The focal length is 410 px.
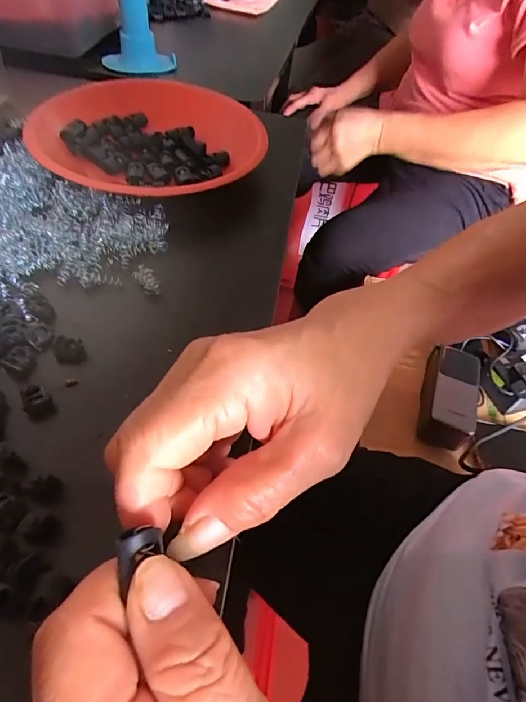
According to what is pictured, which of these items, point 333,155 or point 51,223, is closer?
point 51,223

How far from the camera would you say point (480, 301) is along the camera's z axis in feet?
0.770

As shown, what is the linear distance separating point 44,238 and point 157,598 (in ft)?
0.835

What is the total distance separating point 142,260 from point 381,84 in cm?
92.3

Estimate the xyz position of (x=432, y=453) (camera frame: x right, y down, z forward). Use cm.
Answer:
(21.3, 12.8, 51.4)

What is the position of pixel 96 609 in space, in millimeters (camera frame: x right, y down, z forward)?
(-44, 68, 108)

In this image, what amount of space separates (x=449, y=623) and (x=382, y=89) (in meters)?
1.064

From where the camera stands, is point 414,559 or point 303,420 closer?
point 303,420

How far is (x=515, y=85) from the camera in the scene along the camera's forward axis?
2.147 feet

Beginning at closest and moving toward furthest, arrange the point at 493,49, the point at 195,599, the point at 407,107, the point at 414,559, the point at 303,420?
the point at 195,599
the point at 303,420
the point at 414,559
the point at 493,49
the point at 407,107

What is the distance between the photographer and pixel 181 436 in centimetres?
12.9

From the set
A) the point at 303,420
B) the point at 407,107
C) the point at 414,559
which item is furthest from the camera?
the point at 407,107

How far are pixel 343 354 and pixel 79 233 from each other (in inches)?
8.86

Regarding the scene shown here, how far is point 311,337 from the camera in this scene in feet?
0.513

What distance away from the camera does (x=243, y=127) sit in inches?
14.80

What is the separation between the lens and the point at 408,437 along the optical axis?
1.714ft

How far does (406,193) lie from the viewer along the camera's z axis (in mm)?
751

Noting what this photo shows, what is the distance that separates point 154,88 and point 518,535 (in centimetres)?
47.5

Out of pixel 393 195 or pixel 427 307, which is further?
pixel 393 195

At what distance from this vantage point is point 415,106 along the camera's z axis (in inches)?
31.48

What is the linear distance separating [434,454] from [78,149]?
1.664 feet

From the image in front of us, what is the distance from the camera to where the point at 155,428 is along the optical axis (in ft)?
0.421

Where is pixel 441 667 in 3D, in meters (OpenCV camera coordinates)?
(0.099, 0.176, 0.228)
